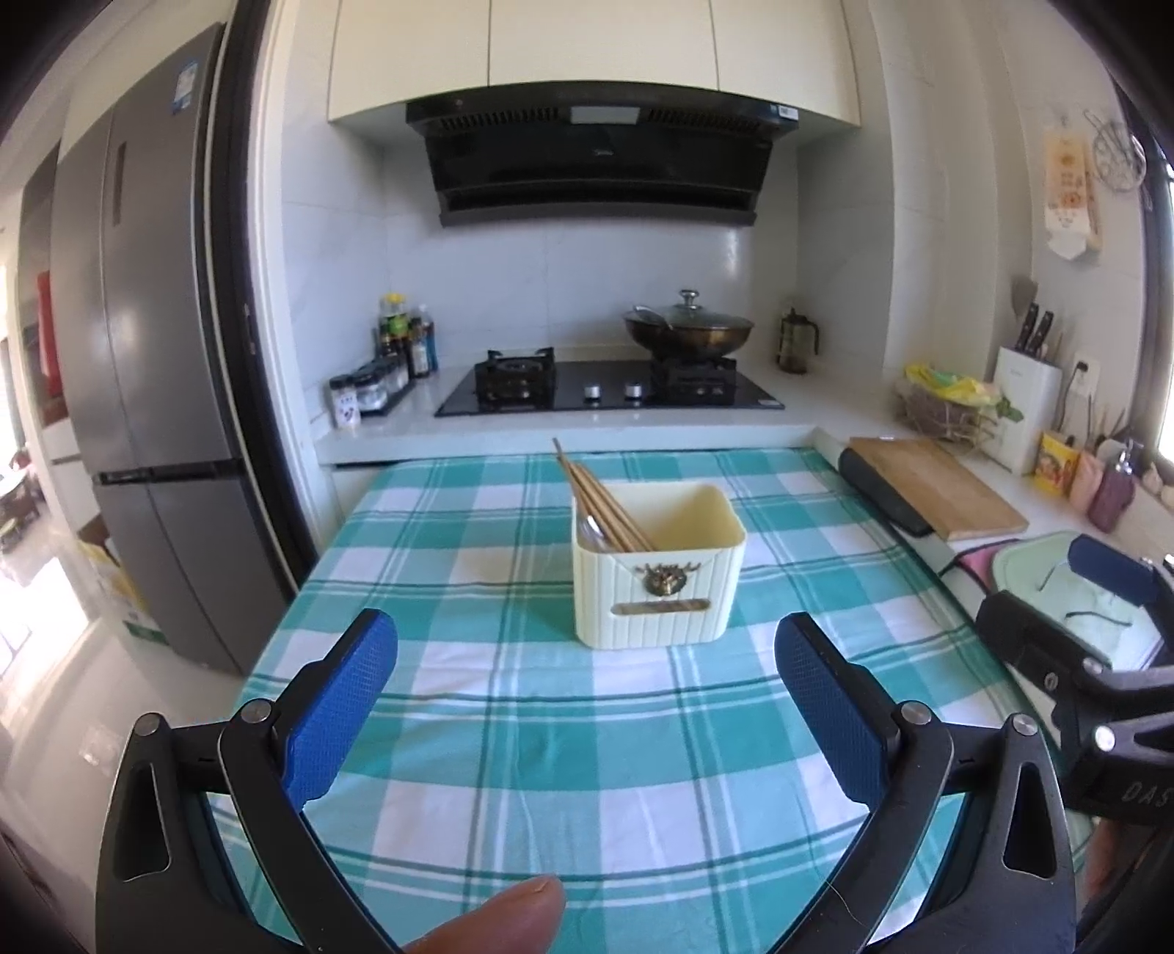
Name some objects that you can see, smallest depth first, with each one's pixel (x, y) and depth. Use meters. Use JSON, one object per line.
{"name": "cream plastic container", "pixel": [681, 592], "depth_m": 0.406}
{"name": "wooden chopsticks", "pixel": [593, 499], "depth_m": 0.475}
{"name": "wooden cutting board", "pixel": [957, 504], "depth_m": 0.505}
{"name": "wire basket", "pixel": [934, 417], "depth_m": 0.747}
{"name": "black range hood", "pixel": [585, 148], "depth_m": 0.903}
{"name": "black gas stove", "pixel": [501, 383], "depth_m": 1.016}

